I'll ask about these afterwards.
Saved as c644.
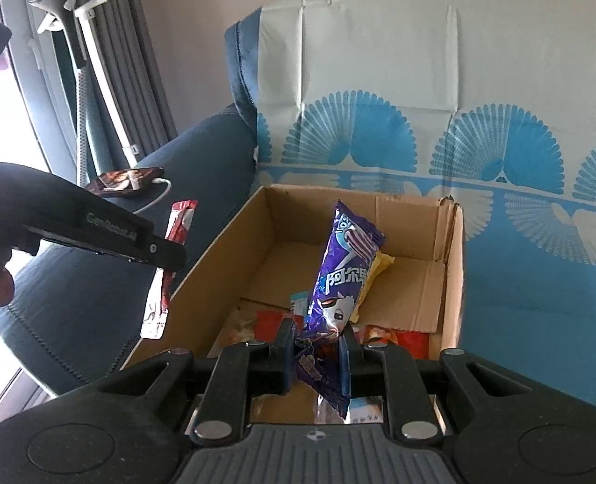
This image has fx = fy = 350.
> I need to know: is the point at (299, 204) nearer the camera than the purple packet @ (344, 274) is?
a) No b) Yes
a
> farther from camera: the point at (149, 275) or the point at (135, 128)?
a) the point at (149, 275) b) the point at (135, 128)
b
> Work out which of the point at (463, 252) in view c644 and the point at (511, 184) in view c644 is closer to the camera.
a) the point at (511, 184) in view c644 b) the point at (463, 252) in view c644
b
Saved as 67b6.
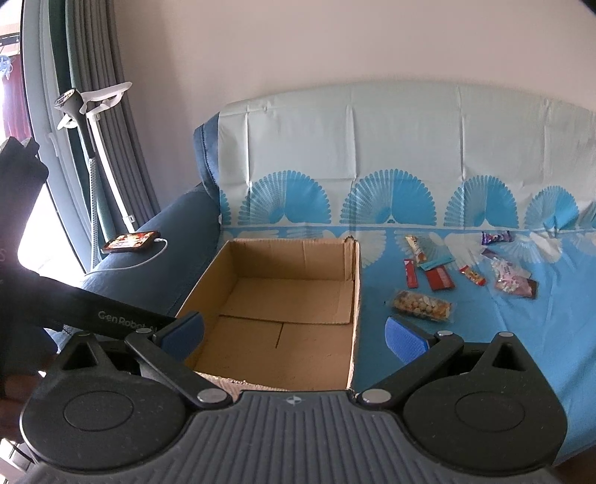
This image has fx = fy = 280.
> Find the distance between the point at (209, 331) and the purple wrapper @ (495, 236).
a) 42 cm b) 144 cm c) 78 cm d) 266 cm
c
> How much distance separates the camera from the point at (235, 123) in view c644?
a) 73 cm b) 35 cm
a
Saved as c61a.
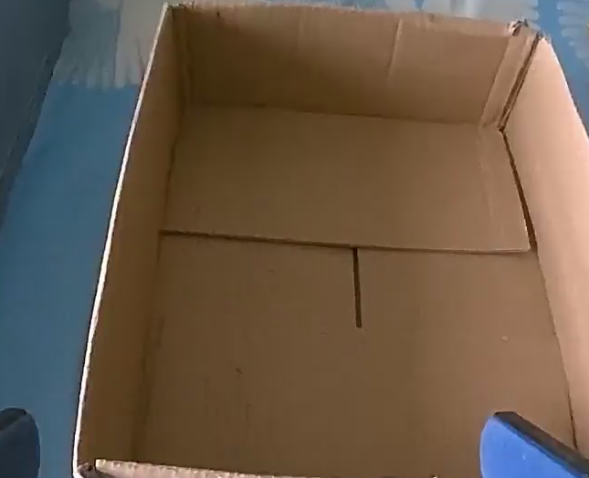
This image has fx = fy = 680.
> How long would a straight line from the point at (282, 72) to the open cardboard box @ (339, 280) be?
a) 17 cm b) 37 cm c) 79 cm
a
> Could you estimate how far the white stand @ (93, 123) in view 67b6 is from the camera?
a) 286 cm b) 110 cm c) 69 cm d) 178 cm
c
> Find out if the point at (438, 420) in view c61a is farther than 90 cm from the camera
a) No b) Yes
a
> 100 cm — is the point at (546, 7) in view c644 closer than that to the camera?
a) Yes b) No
a
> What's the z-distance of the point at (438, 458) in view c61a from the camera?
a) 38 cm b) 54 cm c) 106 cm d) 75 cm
a
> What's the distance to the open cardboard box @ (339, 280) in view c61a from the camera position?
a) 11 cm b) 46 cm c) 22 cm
b
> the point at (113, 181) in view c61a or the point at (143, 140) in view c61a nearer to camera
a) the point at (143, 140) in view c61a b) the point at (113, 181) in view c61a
a
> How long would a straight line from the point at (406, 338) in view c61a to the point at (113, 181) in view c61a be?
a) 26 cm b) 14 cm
a
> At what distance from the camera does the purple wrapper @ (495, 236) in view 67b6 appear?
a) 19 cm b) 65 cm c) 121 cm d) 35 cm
b
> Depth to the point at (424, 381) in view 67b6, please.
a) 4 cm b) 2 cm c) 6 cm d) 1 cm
c
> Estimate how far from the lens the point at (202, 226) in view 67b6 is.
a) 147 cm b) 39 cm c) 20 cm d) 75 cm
d
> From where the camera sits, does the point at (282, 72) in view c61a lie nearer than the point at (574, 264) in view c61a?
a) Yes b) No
b
